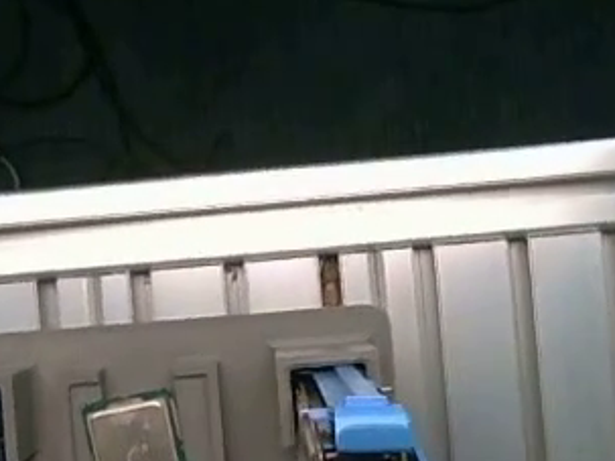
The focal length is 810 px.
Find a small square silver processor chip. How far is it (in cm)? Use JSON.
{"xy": [134, 443], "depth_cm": 31.8}
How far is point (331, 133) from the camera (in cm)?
115.9
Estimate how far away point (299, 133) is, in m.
1.160
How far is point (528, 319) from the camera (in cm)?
33.9
